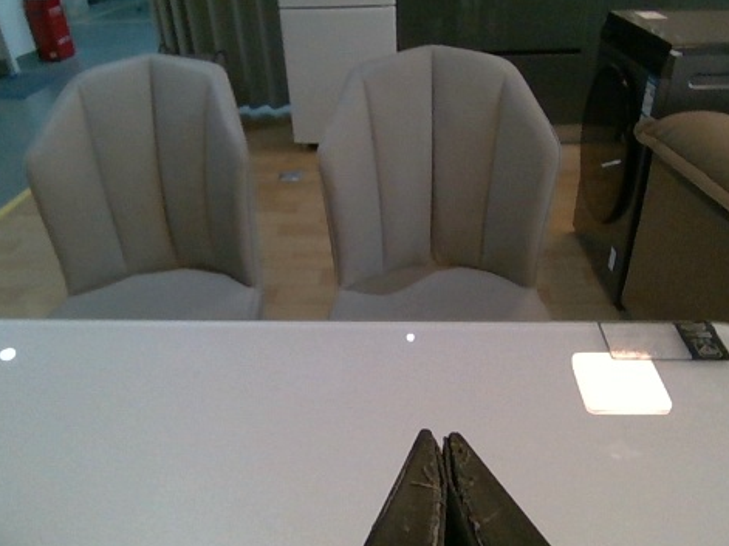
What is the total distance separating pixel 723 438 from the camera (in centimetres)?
57.8

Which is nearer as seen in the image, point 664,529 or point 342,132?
point 664,529

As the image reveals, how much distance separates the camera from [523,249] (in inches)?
49.48

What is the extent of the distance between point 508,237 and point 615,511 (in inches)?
31.86

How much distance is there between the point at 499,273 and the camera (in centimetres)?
132.6

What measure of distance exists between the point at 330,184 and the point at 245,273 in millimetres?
310

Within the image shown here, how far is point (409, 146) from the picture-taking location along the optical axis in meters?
1.221

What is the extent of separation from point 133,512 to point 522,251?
3.079 feet

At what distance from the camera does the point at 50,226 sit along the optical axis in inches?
51.20

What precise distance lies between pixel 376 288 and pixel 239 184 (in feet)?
1.172

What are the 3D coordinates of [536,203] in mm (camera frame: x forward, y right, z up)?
(1197, 334, 135)

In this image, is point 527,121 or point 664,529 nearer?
point 664,529

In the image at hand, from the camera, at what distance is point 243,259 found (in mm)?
1358

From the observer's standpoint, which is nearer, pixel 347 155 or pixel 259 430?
pixel 259 430

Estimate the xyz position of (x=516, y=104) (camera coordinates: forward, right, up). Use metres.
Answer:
(1.146, 0.280, 0.310)

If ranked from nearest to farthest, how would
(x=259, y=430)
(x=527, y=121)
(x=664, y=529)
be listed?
(x=664, y=529) → (x=259, y=430) → (x=527, y=121)

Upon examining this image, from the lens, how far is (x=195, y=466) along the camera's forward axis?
0.572 metres

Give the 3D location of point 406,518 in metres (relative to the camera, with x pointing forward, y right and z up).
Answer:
(0.076, 0.005, -0.031)

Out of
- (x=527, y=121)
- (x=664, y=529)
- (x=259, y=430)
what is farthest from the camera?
(x=527, y=121)

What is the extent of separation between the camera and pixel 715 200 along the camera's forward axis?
132.4 centimetres

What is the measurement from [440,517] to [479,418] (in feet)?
1.845

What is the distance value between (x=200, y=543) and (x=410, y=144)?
89.5cm

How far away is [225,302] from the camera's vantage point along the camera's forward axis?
1.331 meters
